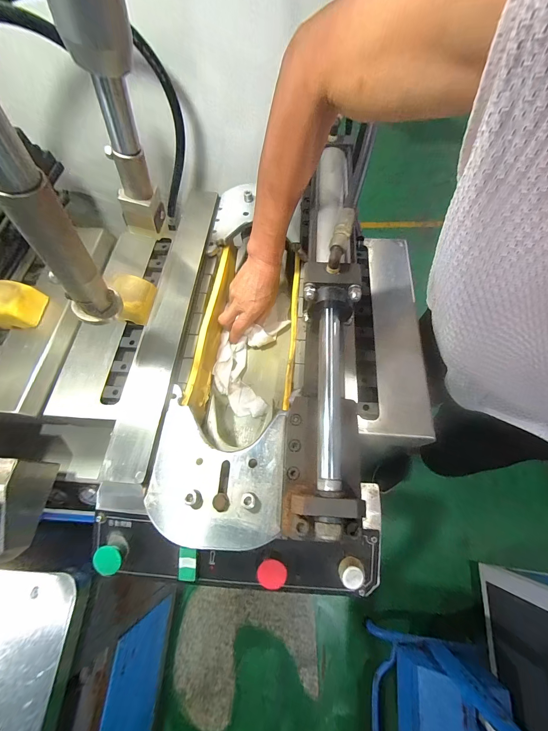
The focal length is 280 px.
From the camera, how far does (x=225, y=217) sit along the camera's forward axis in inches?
20.04

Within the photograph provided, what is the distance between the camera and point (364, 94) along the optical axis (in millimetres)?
223

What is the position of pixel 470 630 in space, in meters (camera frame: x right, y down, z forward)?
(0.652, 0.870, 0.881)

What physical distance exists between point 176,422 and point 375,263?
1.335 ft

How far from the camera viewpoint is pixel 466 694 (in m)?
0.632

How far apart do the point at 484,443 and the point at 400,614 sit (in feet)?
2.667

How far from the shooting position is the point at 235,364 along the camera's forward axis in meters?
0.495

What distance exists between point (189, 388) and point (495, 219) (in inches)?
15.04

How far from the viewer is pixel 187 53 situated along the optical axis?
0.423 meters

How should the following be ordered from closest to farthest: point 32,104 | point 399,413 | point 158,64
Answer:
point 399,413 < point 158,64 < point 32,104

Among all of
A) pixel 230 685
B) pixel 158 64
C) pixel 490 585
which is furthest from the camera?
pixel 230 685

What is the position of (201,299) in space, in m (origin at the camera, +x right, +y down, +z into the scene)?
(-0.117, -0.110, 0.465)

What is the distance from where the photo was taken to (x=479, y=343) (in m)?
0.320

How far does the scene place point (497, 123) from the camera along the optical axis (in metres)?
0.154

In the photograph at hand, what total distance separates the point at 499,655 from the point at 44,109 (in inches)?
67.76

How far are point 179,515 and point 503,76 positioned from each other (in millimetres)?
436

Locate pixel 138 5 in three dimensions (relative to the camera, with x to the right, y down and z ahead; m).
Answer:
(-0.177, -0.479, 0.370)

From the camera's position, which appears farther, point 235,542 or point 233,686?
point 233,686

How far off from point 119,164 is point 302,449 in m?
0.403

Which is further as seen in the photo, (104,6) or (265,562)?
(265,562)

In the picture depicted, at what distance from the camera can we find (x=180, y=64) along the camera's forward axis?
43.2 cm

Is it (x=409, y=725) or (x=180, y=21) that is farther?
(x=409, y=725)

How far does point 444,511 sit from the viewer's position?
1.095m
